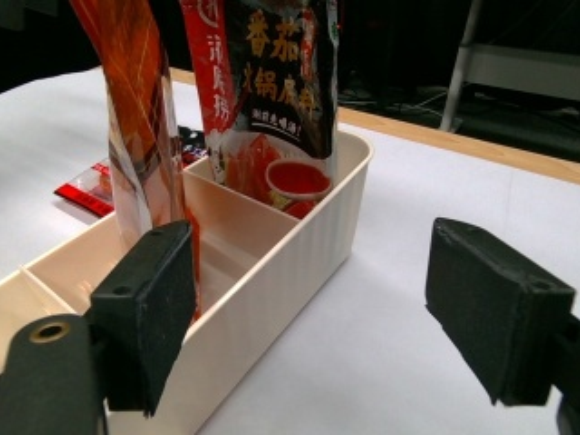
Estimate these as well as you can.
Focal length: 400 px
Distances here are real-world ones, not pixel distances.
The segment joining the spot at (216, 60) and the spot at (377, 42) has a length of 66.0 inches.
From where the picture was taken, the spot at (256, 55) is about 9.2 inches away.
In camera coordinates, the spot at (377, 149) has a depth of 16.9 inches.
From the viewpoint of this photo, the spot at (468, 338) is 3.2 inches away.
